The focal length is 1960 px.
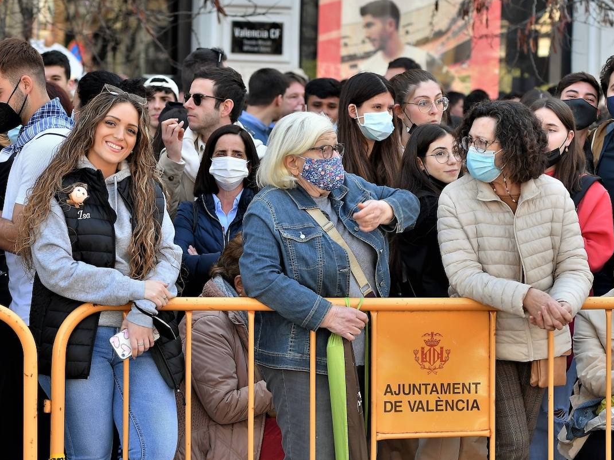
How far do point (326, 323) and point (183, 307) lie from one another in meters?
0.63

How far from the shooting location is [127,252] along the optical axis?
8355mm

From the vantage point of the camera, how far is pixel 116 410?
8344mm

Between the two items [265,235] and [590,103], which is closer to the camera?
[265,235]

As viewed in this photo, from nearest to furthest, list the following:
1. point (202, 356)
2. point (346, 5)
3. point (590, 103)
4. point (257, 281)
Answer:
point (257, 281), point (202, 356), point (590, 103), point (346, 5)

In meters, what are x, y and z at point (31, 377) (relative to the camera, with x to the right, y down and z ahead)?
(-1.14, 0.61, 8.08)

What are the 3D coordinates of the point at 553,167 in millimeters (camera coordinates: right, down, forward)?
(1285, -324, 10189)

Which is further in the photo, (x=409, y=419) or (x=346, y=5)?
(x=346, y=5)

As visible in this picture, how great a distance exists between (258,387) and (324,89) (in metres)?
5.30

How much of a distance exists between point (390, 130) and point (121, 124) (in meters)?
2.29

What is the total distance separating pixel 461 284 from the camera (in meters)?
8.49

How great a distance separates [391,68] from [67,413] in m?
7.45

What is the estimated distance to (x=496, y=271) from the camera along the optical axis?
28.2ft

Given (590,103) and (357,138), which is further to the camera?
(590,103)

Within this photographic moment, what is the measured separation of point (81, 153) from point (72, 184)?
240 mm

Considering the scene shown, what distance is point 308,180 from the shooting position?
8.43 meters

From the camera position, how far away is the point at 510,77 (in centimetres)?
2252

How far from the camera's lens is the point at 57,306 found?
8176mm

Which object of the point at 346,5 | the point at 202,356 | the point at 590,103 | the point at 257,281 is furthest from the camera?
the point at 346,5

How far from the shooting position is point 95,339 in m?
8.20

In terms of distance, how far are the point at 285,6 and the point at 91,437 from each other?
13.7 m

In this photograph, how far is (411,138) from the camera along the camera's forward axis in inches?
398

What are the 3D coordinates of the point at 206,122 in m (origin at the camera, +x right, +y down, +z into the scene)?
(-0.62, -0.66, 12.04)
